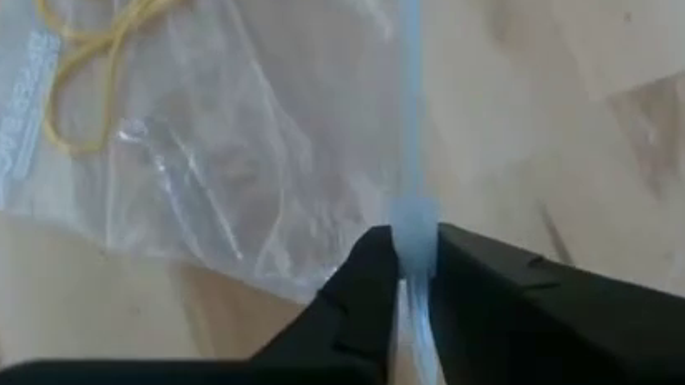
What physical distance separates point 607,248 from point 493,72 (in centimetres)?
5.8

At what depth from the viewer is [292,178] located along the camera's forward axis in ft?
0.49

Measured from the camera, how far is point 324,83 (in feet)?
0.49

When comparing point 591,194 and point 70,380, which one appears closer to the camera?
point 70,380

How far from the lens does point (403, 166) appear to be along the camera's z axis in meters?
0.15

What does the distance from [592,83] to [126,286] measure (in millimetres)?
141

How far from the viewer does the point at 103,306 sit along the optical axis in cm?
14.7

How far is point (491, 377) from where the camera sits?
0.07m

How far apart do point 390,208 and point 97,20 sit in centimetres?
9.8

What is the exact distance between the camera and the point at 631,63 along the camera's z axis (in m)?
0.15

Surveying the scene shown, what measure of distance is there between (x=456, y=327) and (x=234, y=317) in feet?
0.27

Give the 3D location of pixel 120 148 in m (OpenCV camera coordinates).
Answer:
(-0.061, -0.012, 0.149)

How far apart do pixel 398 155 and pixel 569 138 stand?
0.160 feet

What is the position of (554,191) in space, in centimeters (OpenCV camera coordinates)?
(5.9, 0.0, 14.9)

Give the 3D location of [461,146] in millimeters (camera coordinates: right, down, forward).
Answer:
(33, -13, 149)

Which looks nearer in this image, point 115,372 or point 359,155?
point 115,372

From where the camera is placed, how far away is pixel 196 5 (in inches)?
5.89

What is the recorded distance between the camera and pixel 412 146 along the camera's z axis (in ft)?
0.49

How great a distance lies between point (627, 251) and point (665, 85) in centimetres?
4.9

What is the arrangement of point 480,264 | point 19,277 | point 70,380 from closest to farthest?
1. point 70,380
2. point 480,264
3. point 19,277

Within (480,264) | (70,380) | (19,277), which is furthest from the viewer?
(19,277)

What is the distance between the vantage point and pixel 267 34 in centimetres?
15.0

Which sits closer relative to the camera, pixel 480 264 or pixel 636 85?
pixel 480 264
